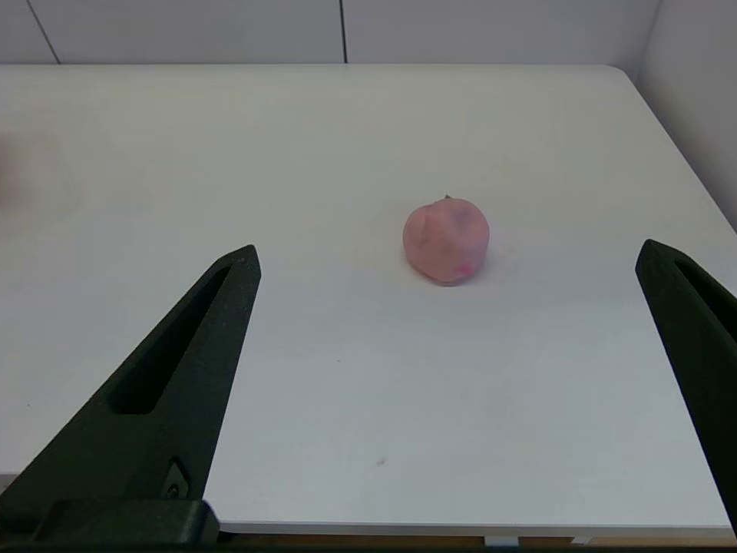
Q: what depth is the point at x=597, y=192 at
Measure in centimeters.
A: 46
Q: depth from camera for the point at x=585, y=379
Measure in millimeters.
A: 318
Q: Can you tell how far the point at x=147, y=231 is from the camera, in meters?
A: 0.47
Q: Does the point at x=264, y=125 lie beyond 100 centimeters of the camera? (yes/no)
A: no
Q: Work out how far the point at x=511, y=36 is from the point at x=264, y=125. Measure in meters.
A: 0.35
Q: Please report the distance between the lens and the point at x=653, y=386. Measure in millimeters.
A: 310
